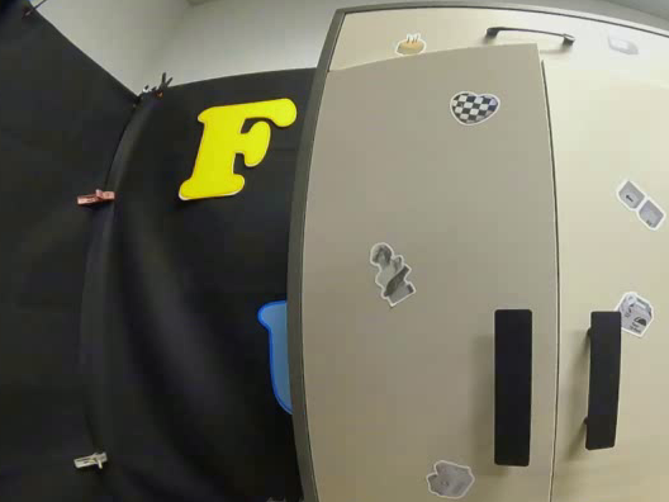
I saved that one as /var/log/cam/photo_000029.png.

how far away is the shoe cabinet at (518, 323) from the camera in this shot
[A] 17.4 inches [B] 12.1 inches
B
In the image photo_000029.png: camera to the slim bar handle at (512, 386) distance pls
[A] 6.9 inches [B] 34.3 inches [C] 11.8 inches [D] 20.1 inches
C
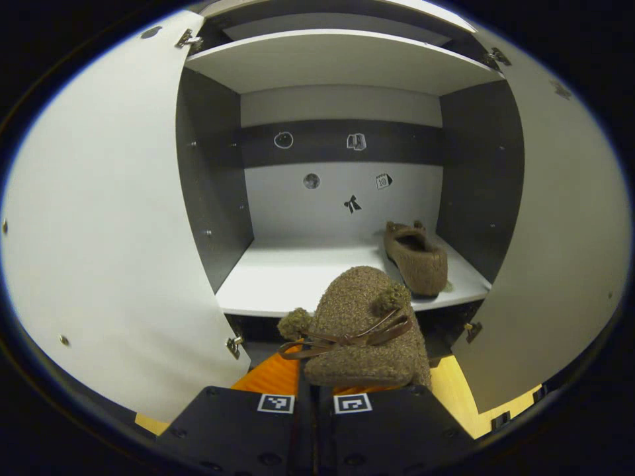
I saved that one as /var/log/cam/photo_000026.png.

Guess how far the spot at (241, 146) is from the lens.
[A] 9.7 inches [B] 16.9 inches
B
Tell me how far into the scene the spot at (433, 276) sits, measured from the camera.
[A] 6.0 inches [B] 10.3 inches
B
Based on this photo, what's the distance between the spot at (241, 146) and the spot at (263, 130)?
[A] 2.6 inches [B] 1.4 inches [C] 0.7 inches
A
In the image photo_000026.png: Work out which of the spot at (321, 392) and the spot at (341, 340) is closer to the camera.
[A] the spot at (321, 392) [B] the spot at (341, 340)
A
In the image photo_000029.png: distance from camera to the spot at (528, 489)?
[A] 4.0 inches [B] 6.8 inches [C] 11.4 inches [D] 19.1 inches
C
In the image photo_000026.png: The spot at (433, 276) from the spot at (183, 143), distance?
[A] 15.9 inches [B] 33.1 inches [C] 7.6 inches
A
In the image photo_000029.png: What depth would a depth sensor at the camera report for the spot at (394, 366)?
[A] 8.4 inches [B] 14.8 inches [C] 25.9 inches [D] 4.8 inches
B
